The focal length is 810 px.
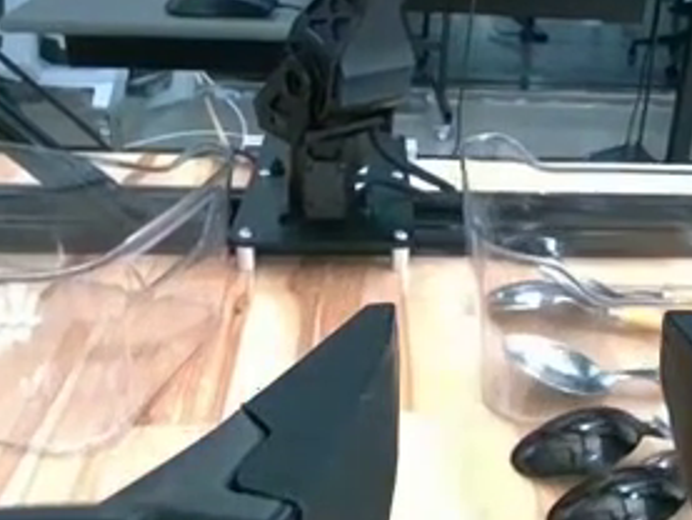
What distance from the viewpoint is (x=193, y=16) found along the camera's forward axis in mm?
952

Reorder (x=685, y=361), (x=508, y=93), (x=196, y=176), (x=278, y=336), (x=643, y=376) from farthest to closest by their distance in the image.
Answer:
(x=508, y=93) → (x=196, y=176) → (x=278, y=336) → (x=643, y=376) → (x=685, y=361)

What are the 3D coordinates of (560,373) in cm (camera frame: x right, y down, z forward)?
(11.8, 6.2, 43.7)

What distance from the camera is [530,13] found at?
0.916 meters

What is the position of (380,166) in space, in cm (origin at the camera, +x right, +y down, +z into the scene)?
(2.9, -7.3, 63.1)

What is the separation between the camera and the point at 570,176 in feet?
2.215

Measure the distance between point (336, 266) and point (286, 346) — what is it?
9.7 cm

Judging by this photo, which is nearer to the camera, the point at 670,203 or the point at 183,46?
the point at 670,203

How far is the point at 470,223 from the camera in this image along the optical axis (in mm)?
581

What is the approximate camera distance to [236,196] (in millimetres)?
630

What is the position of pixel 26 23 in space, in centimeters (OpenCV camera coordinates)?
(-34.6, -26.0, 93.0)

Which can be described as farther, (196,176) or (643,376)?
(196,176)

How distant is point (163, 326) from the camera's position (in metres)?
0.497

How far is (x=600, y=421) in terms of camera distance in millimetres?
401

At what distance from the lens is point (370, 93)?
53.7 cm

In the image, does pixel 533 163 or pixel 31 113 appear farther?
pixel 533 163

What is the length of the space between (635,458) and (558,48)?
3.236m

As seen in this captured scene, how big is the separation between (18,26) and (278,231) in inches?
20.83

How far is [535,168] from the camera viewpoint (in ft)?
2.243

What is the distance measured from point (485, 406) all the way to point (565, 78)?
320.7 centimetres

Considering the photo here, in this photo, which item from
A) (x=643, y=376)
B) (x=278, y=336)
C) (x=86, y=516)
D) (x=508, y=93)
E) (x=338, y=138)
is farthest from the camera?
(x=508, y=93)

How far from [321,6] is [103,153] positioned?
276mm

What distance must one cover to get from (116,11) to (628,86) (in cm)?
284.7
